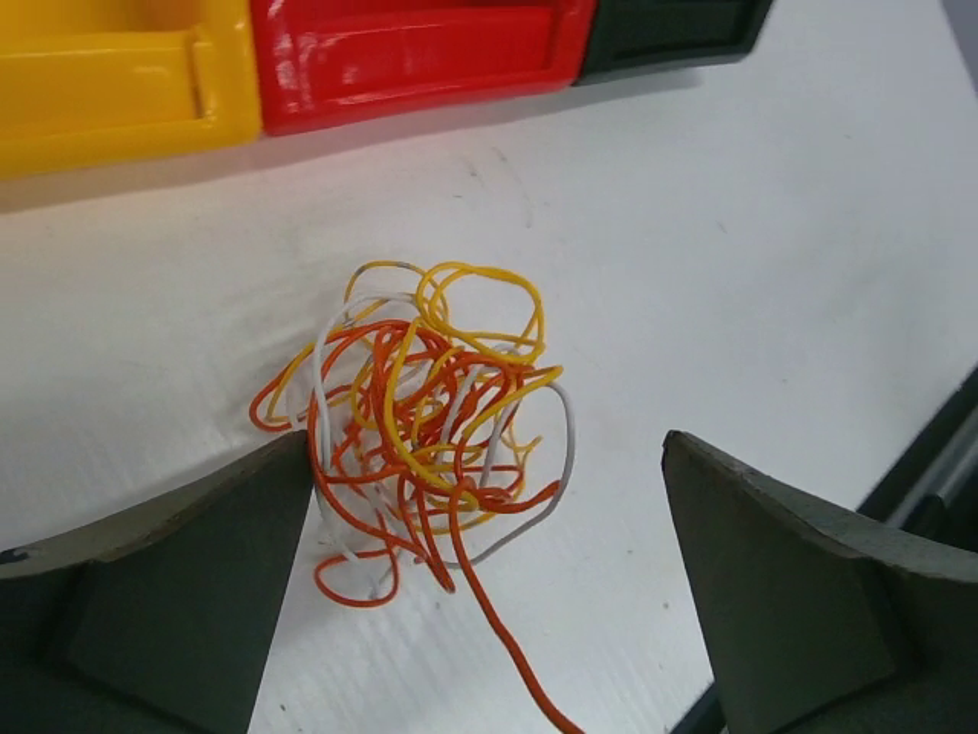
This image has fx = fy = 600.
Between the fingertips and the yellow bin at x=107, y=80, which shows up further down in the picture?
The fingertips
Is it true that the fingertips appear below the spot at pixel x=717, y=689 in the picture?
No
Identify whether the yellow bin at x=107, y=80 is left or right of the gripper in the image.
Left
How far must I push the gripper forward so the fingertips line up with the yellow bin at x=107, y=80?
0.057 m
